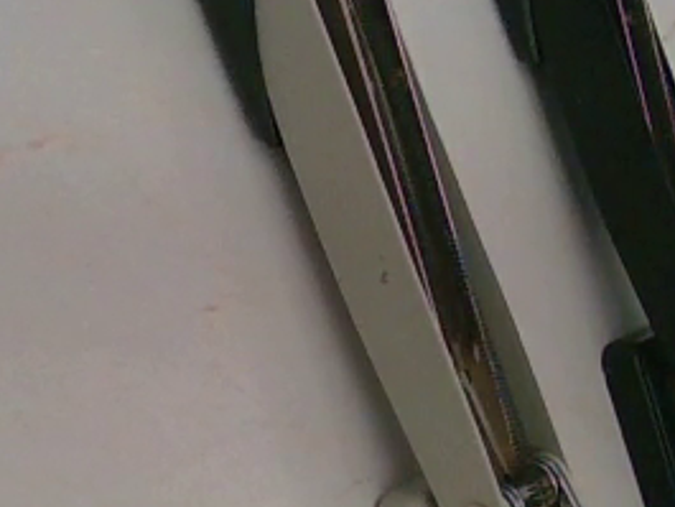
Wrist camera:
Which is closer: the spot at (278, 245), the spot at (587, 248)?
the spot at (278, 245)
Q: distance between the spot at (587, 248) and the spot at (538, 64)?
about 47 millimetres
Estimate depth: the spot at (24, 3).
about 175 millimetres
